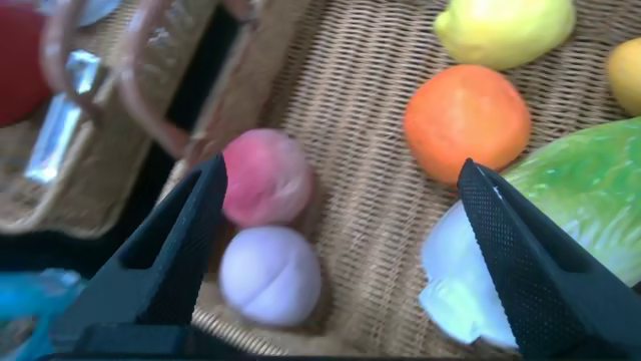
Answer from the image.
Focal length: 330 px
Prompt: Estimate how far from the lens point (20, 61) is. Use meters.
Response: roughly 0.29 m

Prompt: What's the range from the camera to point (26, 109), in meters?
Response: roughly 0.31 m

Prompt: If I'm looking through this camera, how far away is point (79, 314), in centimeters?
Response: roughly 7 cm

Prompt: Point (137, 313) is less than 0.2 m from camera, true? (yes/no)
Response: yes

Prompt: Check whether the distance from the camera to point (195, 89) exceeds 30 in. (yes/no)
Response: no

